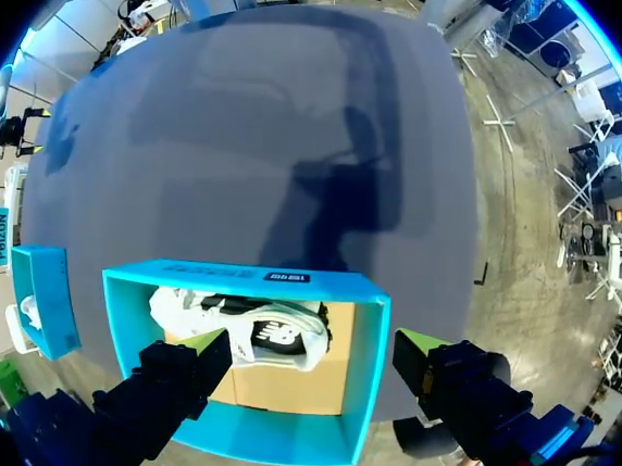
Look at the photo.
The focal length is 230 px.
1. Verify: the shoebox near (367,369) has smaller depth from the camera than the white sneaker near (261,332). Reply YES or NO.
YES
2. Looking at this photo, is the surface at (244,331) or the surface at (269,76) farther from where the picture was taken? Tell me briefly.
the surface at (269,76)
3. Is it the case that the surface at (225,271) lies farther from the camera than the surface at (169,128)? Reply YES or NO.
NO
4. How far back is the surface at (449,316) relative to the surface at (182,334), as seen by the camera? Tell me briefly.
Roughly 3.1 inches farther from the camera.
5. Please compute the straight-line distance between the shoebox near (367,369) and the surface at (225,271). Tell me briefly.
I get 9.0 inches.
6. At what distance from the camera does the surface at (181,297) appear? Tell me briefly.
Approximately 10.9 inches.
